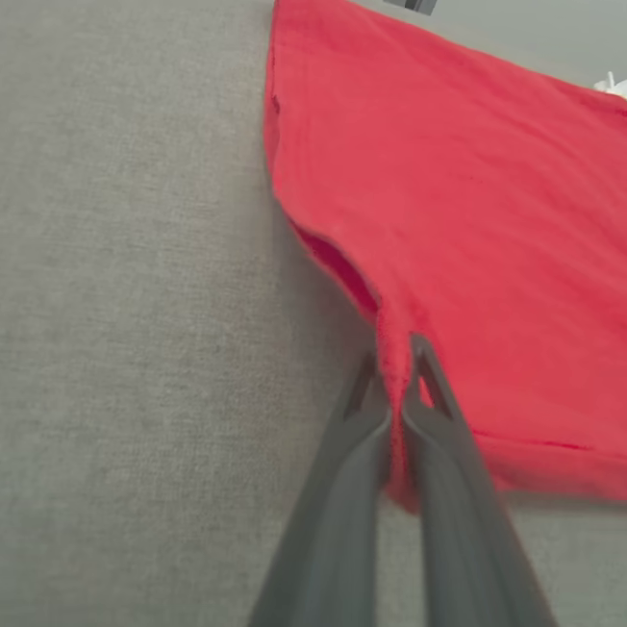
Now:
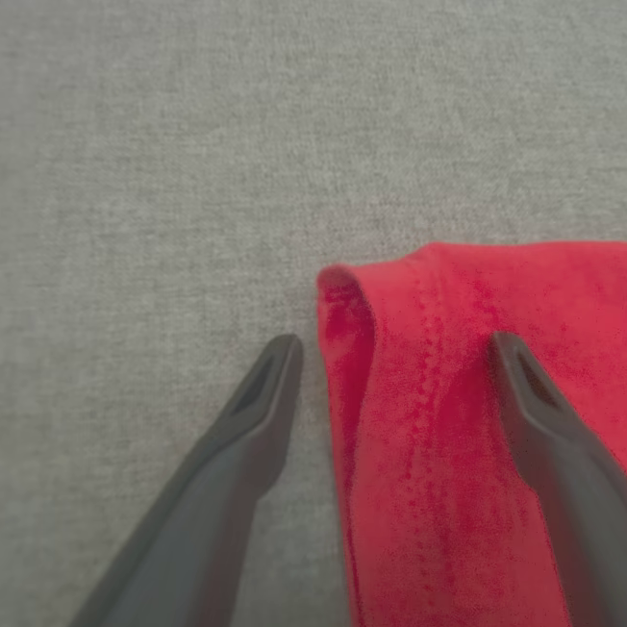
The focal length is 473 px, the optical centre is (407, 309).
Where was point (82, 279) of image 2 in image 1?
[165, 82]
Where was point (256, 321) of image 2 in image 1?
[239, 115]
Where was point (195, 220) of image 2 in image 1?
[219, 78]
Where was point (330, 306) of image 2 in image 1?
[274, 114]
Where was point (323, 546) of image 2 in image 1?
[251, 188]
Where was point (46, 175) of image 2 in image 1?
[154, 46]
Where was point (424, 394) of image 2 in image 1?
[308, 147]
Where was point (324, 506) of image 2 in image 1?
[254, 177]
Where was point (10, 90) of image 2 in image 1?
[140, 14]
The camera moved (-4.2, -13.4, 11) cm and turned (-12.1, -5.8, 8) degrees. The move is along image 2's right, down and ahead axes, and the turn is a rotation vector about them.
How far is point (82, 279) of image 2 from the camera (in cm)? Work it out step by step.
In image 1: (165, 82)
Lens distortion: too large to triangulate
Depth by eye ~ 10.1 cm
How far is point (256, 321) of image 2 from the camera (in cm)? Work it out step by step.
In image 1: (239, 115)
Lens distortion: small
Corrected for the turn = (239, 115) rotated by (12.1, 5.8, -8) degrees = (242, 21)
Parallax in y = 21 - 321 = -300 px
Pixels from centre = 21 - 309 = -288 px
Depth = (focal length * move down - pixels from centre * move ahead) / parallax = (473 * (-13.4) - (-288) * 11) / (-300) = (-6338.2 - (-3168)) / (-300) = -3170.2 / (-300) = 10.6 cm
